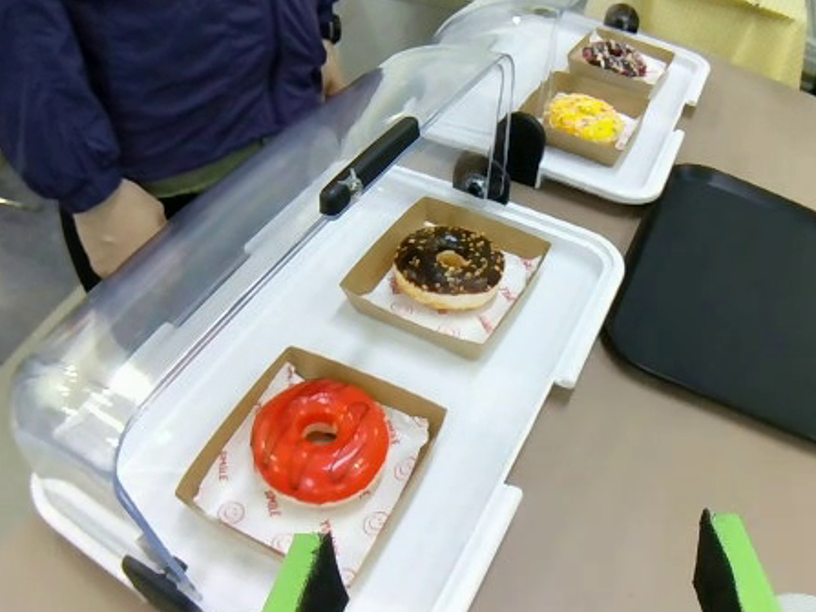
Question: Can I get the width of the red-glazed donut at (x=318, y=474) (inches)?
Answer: 3.5

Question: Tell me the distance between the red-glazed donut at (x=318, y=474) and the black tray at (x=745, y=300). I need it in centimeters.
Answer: 43.2

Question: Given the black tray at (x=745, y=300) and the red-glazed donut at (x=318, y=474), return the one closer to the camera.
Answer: red-glazed donut

